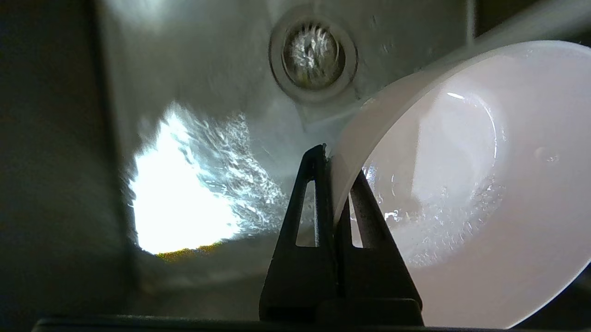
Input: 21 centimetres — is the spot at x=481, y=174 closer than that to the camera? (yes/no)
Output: yes
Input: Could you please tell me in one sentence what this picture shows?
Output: A black gripper is holding a pale, wet bowl-like container by its rim over a metal sink.
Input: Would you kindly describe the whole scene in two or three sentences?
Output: The view looks down into a stainless steel sink with a round drain near the top and a bright reflection of light on the left side of its base. A black two-fingered gripper reaches up from the bottom edge and grips the rim of a pale pinkish-white container on the right. The inside of the container looks wet, with droplets or bubbles on its surface.
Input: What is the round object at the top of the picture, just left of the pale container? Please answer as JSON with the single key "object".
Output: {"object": "sink drain"}
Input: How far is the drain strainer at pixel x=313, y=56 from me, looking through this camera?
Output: 36.9 centimetres
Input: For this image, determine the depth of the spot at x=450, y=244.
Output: 17.2 centimetres
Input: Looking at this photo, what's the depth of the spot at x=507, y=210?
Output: 16.4 centimetres
